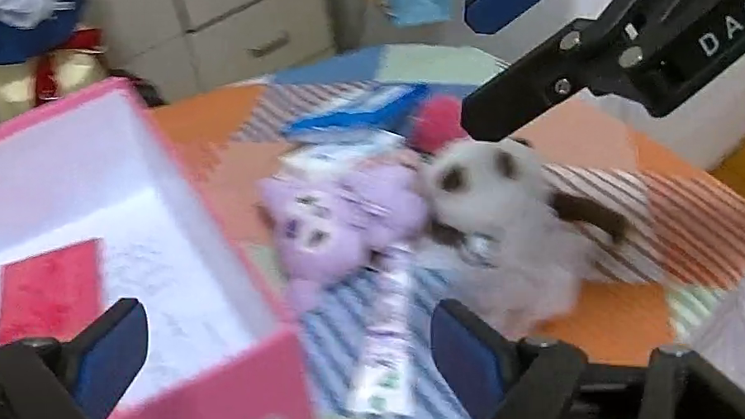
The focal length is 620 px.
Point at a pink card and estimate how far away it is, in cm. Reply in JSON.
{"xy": [49, 292], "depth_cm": 42.6}
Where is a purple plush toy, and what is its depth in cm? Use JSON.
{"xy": [329, 228], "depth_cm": 38.7}
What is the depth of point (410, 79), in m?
0.607
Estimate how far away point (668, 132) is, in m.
1.067
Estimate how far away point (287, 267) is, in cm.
39.7
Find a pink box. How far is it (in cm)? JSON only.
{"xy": [219, 400], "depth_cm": 24.4}
